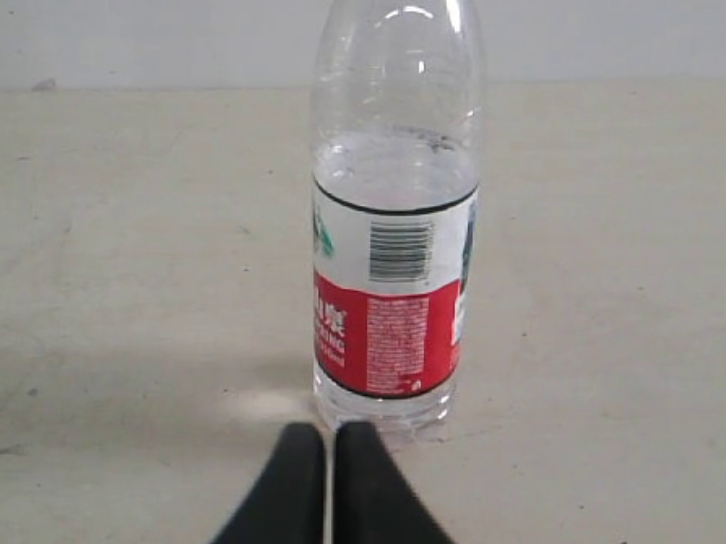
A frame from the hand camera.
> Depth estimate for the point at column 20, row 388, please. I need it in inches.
It's 14.7 inches away.
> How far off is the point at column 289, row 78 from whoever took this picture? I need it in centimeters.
Looks like 68.3 centimeters.
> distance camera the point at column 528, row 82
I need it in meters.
Around 0.694 meters.
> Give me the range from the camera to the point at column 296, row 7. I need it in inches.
I'd say 25.4 inches.
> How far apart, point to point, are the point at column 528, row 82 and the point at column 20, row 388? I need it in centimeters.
Straight line: 49.2 centimeters.
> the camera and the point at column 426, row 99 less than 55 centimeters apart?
Yep.
